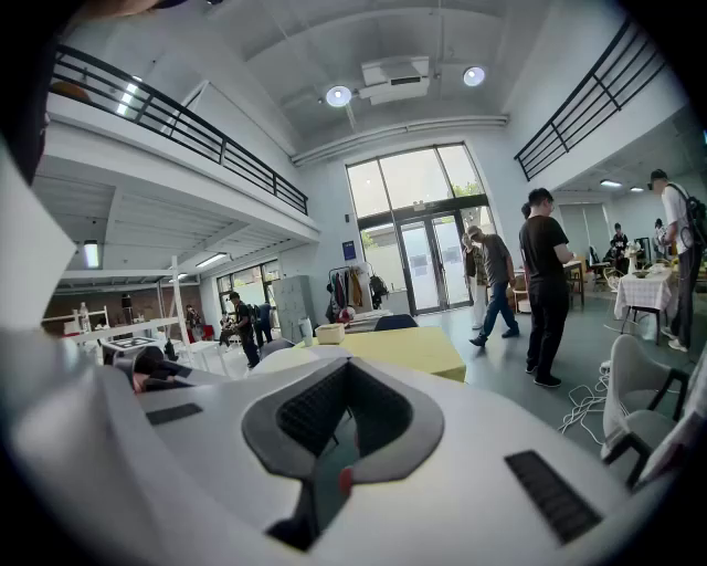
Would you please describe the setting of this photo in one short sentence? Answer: It is a large indoor hall with a high ceiling, railed upper levels and tall glass doors.
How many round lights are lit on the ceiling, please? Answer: There are two round lights lit on the ceiling.
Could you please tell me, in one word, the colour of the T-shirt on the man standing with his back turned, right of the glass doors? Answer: Black
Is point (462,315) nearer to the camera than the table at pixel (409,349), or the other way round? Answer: The table at pixel (409,349).
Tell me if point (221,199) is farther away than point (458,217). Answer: No.
